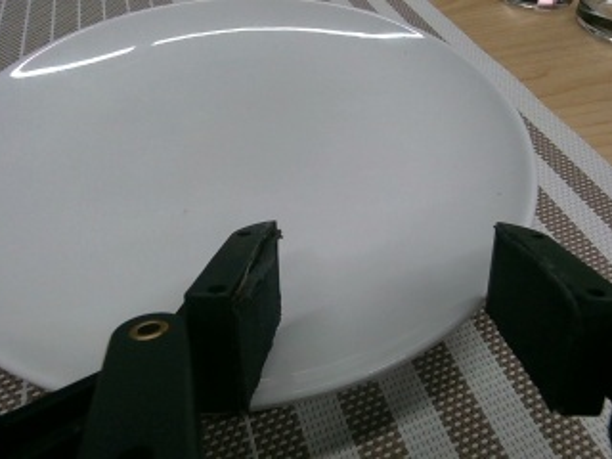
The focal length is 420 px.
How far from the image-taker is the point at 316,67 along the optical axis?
7.72 inches

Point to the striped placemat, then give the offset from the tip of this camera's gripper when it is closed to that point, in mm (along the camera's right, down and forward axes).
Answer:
(599,230), offset (85, -8, 27)

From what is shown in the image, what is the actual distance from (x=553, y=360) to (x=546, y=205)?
0.096 metres

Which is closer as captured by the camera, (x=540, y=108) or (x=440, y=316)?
(x=440, y=316)

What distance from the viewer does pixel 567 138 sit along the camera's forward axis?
0.560ft

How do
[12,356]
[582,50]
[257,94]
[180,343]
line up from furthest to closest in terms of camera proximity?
[582,50] > [257,94] > [12,356] > [180,343]

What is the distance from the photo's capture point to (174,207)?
14.5 cm

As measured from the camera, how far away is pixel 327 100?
0.181 m

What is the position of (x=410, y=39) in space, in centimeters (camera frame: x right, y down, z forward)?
(5.0, -9.0, 19.2)

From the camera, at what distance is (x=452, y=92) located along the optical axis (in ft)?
0.565

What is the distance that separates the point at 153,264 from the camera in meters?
0.130

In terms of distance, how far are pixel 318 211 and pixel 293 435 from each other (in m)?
0.070

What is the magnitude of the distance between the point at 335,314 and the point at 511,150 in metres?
0.089

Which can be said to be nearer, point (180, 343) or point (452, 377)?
point (180, 343)

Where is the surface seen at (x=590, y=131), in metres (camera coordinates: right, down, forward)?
(0.128, -0.044, 0.174)

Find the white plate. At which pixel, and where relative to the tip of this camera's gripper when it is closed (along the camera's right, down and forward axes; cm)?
(226, 173), offset (-4.9, -2.8, 4.3)

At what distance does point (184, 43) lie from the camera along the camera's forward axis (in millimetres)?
202

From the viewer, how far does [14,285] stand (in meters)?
0.119

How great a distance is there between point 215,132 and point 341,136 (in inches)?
1.98
